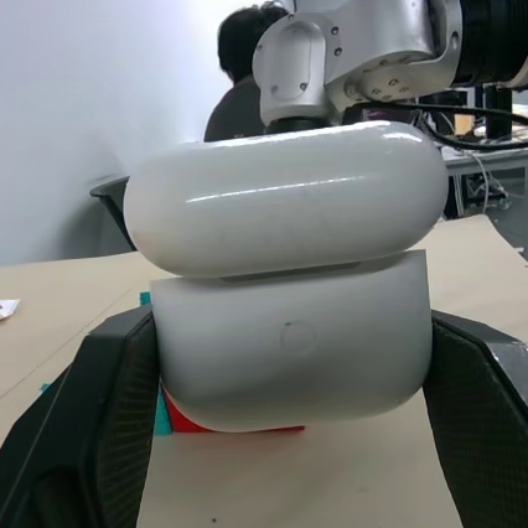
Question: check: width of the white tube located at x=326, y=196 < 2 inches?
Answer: Yes

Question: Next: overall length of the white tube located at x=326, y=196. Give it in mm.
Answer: 54 millimeters

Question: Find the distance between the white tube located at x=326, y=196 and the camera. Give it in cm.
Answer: 7.7 centimeters

